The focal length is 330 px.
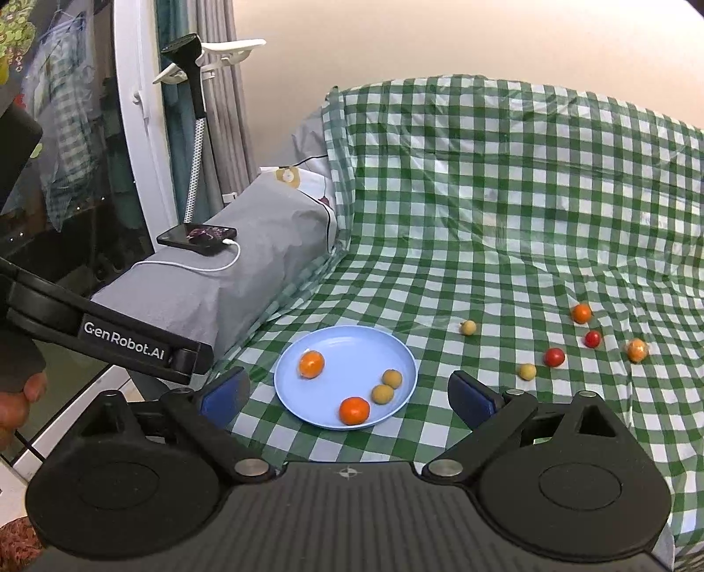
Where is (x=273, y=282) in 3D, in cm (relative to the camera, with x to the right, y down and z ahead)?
(-13.8, -2.3, 57.7)

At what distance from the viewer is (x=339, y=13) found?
2.432 feet

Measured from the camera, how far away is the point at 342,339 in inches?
20.24

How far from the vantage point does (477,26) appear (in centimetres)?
61.9

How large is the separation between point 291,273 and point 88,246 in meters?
1.22

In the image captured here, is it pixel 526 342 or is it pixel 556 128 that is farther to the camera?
pixel 556 128

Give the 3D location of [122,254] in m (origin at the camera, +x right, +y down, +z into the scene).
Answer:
(-1.099, -0.197, 1.303)

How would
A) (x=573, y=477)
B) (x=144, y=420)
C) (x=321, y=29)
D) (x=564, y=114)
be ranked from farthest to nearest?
1. (x=321, y=29)
2. (x=564, y=114)
3. (x=144, y=420)
4. (x=573, y=477)

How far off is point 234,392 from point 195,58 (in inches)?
35.85

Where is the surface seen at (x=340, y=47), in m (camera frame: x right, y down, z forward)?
(-0.031, -0.765, 0.807)

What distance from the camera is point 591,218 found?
0.60m

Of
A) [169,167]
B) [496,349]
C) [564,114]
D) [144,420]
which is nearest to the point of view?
[144,420]

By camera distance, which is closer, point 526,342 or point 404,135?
point 526,342

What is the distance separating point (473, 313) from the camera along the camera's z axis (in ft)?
1.84

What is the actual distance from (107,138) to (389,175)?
129.0 centimetres

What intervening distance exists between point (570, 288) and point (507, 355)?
10.23 inches

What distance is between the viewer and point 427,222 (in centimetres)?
75.1

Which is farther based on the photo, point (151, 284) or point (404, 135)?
point (404, 135)

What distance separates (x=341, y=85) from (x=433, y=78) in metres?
0.34

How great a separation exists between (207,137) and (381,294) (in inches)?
28.09

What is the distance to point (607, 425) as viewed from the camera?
0.206 ft

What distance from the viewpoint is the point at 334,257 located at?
28.86 inches

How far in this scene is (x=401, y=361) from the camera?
46.7cm
